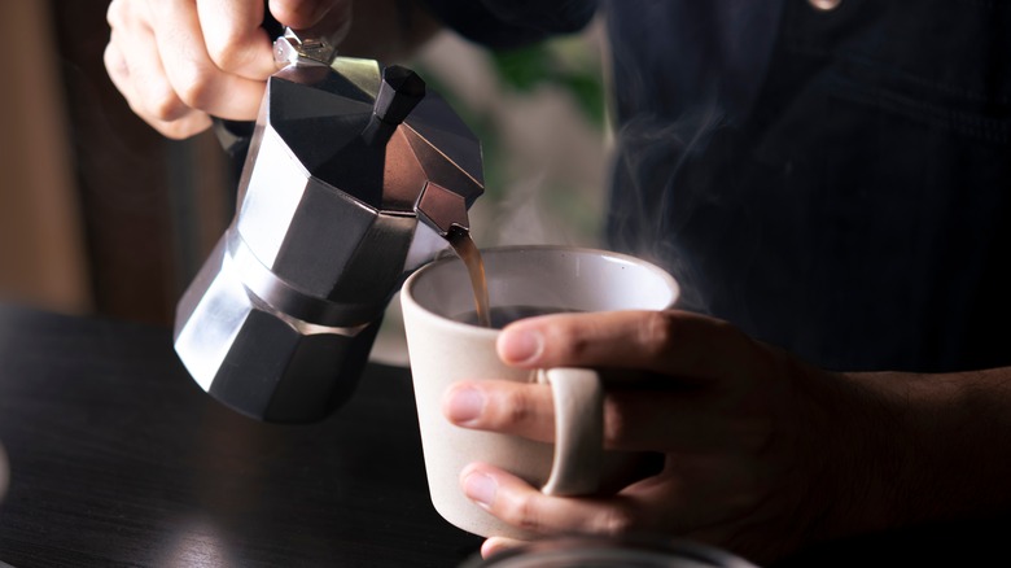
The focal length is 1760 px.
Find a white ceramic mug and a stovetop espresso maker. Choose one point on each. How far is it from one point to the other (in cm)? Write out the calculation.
White ceramic mug: at (481, 361), depth ≈ 62.2 cm
Stovetop espresso maker: at (325, 228), depth ≈ 67.9 cm
Gap in the image plane ≈ 7.8 cm
Depth gap = 67.9 - 62.2 = 5.7 cm
Total distance = √(gap in the image plane² + depth gap²) = √(7.8² + 5.7²) = 9.7 cm
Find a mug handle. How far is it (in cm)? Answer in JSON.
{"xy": [576, 431], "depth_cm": 58.8}
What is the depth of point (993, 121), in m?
0.984
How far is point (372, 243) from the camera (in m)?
0.676
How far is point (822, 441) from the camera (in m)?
0.695
